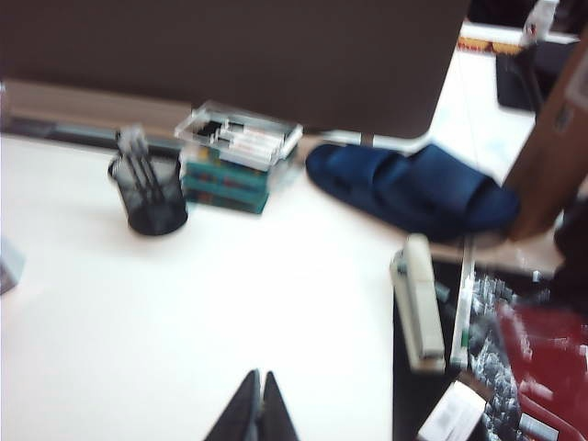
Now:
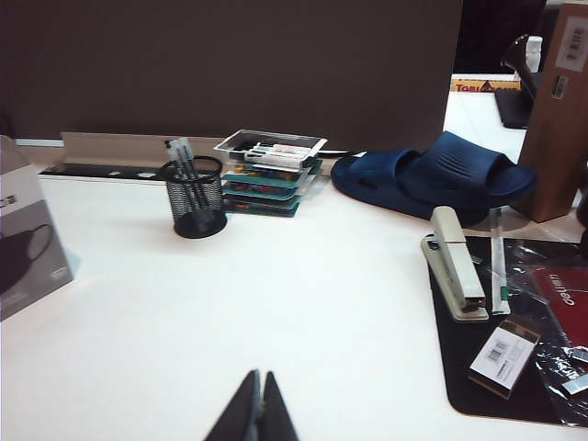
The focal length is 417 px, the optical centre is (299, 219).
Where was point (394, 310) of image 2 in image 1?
[353, 349]
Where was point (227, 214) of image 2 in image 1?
[188, 206]
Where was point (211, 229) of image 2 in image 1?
[170, 226]
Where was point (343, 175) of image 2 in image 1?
[318, 170]
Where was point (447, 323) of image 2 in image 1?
[404, 371]
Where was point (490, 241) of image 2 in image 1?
[460, 268]
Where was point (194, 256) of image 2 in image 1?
[149, 263]
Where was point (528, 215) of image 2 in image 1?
[506, 230]
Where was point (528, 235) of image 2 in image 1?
[502, 262]
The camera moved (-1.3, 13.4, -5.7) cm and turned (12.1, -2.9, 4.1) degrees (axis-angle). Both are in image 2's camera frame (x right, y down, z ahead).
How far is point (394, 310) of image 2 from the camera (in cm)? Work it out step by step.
Match in image 1: (353, 349)
Lens distortion: small
Corrected for the turn = (353, 349) rotated by (-12.1, 2.9, -4.1) degrees = (394, 450)
Shift in y = 450 - 310 = 140 px
Pixels from centre = 450 - 219 = 231 px
Depth = (focal length * move down - pixels from centre * move ahead) / shift = (417 * 13.4 - 231 * (-5.7)) / 140 = (5587.8 - (-1316.7)) / 140 = 6904.5 / 140 = 49.3 cm
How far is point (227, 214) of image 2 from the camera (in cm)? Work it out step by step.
Match in image 1: (188, 206)
Lens distortion: small
Corrected for the turn = (188, 206) rotated by (-12.1, 2.9, -4.1) degrees = (211, 302)
Shift in y = 302 - 214 = 88 px
Pixels from centre = 302 - 219 = 83 px
Depth = (focal length * move down - pixels from centre * move ahead) / shift = (417 * 13.4 - 83 * (-5.7)) / 88 = (5587.8 - (-473.1)) / 88 = 6060.9 / 88 = 68.9 cm
